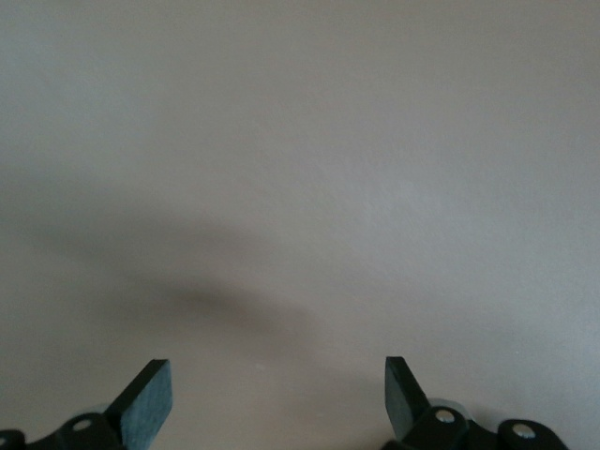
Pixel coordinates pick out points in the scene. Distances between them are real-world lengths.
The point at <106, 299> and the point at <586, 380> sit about 15.9 inches from each other.
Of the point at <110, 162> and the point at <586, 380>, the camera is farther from the point at <586, 380>.
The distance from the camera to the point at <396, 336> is 11.6 inches.
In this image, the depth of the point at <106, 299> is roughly 10.6 inches.
